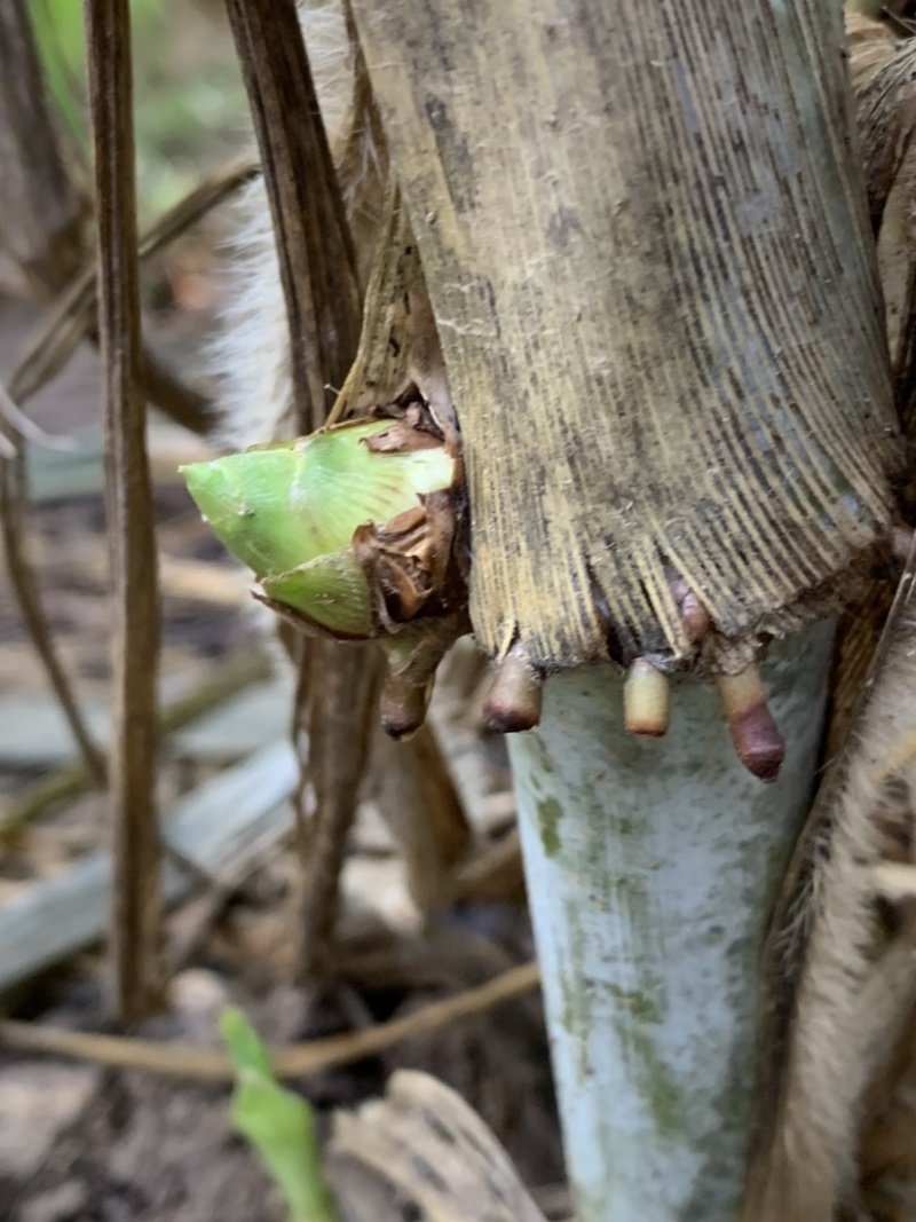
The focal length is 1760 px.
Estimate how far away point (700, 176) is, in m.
0.149
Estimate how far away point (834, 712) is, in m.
0.188
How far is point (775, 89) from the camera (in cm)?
15.1
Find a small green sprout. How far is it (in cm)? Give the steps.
Position in the image: (318, 511)
Edge pixels: (231, 550), (449, 452)
Size in the image = √((449 − 231)² + (550 − 452)²) = 239 px
True size ≈ 2.2 cm
Depth = focal length × true size ÷ size in the image = 1760 × 2.2 ÷ 239 = 16.2 cm
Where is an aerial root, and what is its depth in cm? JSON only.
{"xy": [751, 723], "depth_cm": 15.4}
